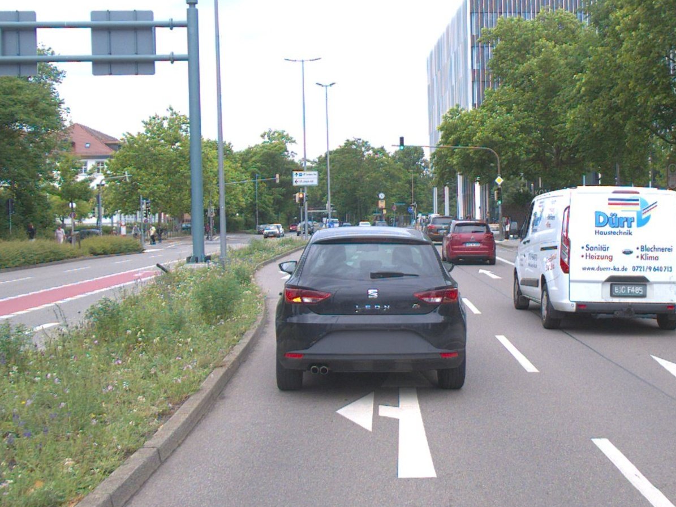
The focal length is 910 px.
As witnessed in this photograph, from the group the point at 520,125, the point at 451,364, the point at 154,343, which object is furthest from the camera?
the point at 520,125

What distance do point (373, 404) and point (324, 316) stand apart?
0.95 m

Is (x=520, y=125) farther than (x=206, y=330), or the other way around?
(x=520, y=125)

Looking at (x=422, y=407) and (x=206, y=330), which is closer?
(x=422, y=407)

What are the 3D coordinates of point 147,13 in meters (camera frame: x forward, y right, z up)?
(26.55, -5.45, 6.59)

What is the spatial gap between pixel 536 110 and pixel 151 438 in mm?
58816

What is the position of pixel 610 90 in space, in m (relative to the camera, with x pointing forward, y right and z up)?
(39.80, 12.17, 6.91)

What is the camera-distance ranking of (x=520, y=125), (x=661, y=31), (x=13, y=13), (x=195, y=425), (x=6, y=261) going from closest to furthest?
(x=195, y=425) < (x=13, y=13) < (x=661, y=31) < (x=6, y=261) < (x=520, y=125)

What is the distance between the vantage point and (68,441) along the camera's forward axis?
625 cm

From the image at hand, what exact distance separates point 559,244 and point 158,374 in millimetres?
6172

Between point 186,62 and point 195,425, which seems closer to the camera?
point 195,425

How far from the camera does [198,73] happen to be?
26.4m

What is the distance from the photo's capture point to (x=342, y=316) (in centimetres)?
735

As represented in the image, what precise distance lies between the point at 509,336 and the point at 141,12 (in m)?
18.1

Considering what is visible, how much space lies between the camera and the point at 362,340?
24.0 feet

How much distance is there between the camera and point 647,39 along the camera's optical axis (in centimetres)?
2911

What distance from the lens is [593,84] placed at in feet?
116

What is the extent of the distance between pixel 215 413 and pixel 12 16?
22165mm

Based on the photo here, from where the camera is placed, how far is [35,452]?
561 cm

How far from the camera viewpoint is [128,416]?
663cm

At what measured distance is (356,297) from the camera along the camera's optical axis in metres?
7.31

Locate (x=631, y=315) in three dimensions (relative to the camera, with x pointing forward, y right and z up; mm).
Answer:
(11777, 3853, -777)

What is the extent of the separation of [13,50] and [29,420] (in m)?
22.6
